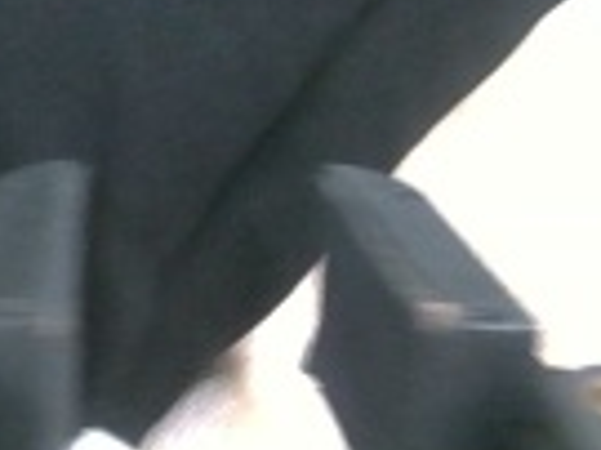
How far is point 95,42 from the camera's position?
0.134 m

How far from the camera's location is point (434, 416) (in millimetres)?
79

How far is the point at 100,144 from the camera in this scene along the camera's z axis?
0.127m

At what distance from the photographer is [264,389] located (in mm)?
124

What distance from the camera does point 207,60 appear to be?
137 mm

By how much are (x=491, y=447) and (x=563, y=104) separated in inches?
3.85

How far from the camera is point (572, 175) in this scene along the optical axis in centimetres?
16.3

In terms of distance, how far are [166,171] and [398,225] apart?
0.047 m

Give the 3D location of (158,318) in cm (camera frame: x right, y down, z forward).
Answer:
(-1.9, 1.2, 12.4)

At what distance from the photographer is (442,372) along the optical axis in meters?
0.077

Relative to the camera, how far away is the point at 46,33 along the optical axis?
13.3 cm

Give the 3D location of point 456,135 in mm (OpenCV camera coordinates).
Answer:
(23, -14, 158)

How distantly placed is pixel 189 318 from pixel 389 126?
0.148 feet

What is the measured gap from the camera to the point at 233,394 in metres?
0.123

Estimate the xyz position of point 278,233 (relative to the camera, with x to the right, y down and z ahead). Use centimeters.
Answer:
(-0.4, 0.1, 13.2)
